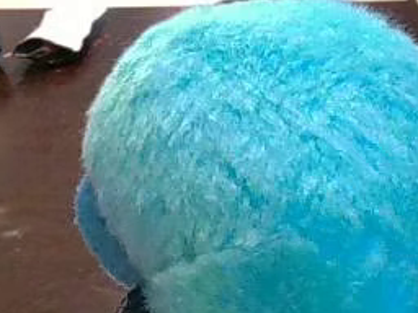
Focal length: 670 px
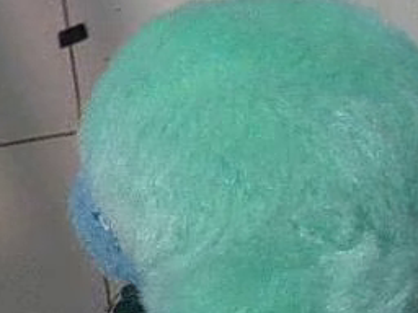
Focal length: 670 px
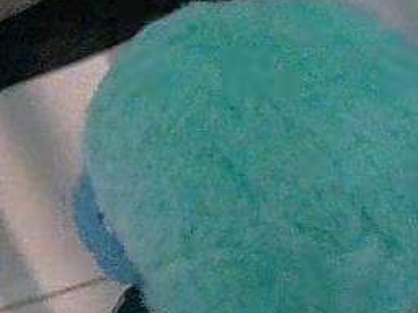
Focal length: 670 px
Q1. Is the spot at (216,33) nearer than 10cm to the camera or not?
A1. yes

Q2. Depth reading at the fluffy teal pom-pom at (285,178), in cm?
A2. 7.8

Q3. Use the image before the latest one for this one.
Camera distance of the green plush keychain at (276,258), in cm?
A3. 6.9

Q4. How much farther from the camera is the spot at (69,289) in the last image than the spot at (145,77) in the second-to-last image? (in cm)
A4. 57.6

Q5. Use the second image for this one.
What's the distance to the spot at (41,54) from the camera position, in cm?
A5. 61.7

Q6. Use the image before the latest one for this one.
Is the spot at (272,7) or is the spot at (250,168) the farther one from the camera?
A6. spot at (272,7)

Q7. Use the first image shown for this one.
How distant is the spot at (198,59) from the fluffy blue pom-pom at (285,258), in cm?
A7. 2.7

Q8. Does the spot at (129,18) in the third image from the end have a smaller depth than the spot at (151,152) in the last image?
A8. no

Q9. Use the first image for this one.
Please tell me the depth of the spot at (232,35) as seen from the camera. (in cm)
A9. 8.3

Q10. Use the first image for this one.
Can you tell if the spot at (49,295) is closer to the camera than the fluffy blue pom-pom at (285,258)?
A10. no

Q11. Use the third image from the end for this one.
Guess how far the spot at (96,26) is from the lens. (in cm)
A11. 72.4

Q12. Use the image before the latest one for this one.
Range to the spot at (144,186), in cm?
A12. 7.4

